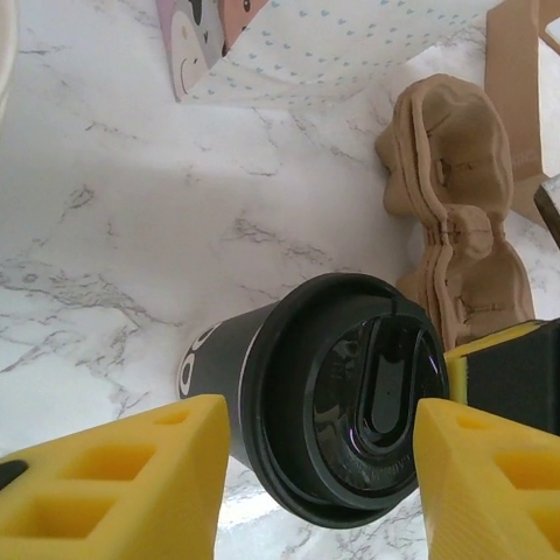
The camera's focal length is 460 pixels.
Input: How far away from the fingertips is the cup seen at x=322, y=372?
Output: 0.046 m
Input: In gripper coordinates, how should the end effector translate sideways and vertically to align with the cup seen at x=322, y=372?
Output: left 0.001 m; down 0.022 m
